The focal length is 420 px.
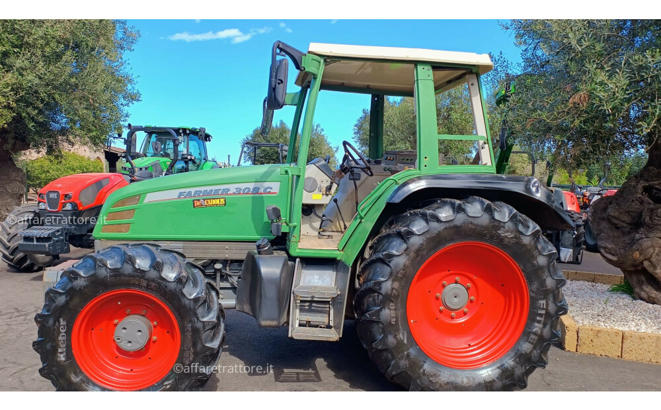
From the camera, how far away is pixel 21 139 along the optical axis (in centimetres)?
1183

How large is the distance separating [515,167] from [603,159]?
1108 cm

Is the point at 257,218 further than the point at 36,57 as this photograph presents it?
No

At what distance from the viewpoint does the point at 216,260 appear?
3912 millimetres

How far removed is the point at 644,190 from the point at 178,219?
5.38m

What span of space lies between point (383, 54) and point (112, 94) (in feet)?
38.6

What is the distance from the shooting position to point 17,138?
11789 mm

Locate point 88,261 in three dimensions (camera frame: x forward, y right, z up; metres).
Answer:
(3.05, -1.75, -0.41)

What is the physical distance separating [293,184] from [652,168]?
444cm

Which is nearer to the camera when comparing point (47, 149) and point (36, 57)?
point (36, 57)

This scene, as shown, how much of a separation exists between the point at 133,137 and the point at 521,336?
8.11 meters

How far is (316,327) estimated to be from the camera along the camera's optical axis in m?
3.24

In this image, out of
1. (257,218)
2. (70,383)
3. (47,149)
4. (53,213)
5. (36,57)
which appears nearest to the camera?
(70,383)

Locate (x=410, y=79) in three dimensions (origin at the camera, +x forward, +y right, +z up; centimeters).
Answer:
(394, 74, 118)

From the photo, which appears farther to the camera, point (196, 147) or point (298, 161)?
point (196, 147)

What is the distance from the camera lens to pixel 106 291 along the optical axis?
3.05m

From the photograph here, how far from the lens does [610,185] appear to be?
18500 mm

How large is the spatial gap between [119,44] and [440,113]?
1166 cm

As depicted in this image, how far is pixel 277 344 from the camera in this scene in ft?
14.2

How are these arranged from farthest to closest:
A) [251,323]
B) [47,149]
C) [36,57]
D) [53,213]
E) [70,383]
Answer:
[47,149] → [36,57] → [53,213] → [251,323] → [70,383]

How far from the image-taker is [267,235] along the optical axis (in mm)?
3807

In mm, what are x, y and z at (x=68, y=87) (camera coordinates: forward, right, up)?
(11148, -6937, 3105)

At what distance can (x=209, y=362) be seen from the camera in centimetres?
305
